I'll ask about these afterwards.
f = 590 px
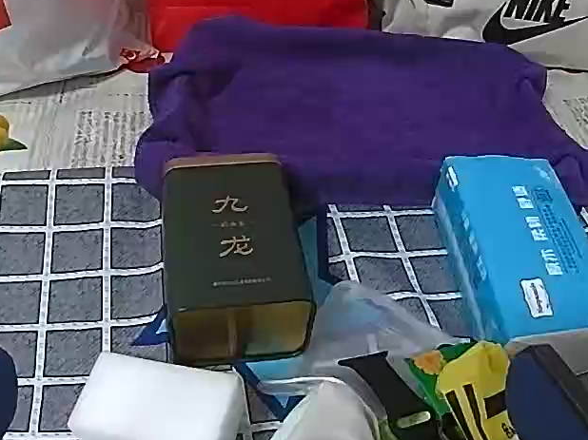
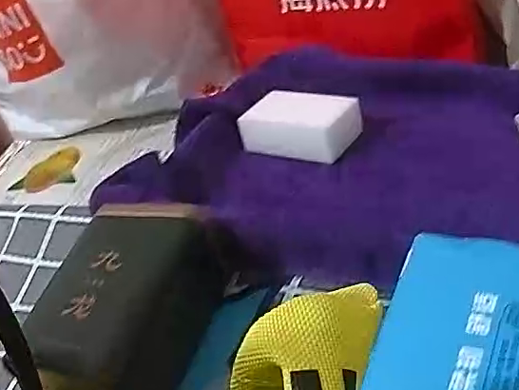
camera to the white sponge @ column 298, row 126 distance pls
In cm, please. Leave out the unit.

41.6

